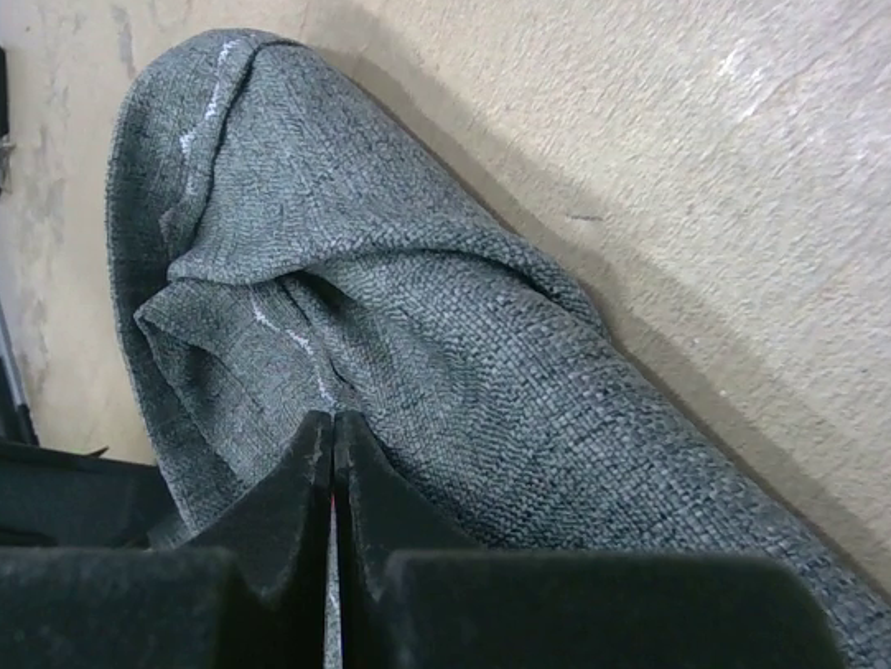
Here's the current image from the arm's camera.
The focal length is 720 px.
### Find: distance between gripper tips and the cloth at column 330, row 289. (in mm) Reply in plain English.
29mm.

